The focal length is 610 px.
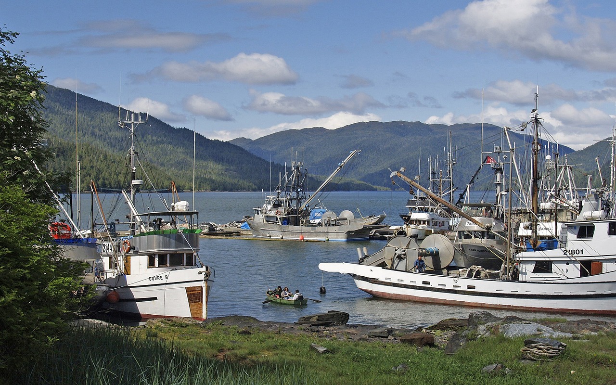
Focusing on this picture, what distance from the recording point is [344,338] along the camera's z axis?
83.0 feet

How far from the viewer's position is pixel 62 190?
91.2 ft

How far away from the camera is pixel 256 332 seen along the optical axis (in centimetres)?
2467

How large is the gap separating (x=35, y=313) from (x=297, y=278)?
42.3 metres

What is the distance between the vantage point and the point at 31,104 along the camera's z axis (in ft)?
58.9

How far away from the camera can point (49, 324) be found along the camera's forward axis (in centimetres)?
1034

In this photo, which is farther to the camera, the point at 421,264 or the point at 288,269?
the point at 288,269

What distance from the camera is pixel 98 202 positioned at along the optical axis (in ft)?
125

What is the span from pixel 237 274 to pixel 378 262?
50.2ft

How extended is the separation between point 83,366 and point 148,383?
137 centimetres

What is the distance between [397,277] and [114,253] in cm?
1794

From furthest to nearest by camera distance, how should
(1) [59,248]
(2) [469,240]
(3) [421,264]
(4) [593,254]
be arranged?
(2) [469,240]
(3) [421,264]
(4) [593,254]
(1) [59,248]

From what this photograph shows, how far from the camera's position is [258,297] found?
42.1 m

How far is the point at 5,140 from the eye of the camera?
1647 centimetres

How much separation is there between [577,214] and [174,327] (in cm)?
3406

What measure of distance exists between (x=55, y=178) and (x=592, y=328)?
21493 mm

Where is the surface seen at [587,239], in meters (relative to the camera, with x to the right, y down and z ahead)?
(15.55, 2.63, 34.03)

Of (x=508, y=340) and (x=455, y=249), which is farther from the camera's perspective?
(x=455, y=249)

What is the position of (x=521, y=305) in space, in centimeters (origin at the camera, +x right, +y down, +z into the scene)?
(1247, 662, 3578)

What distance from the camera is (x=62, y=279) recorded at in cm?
1070

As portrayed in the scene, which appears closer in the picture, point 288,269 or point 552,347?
point 552,347

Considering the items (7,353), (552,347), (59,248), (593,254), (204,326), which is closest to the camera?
(7,353)

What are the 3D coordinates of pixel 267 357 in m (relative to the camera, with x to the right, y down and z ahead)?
(-1.18, 4.78, 17.70)
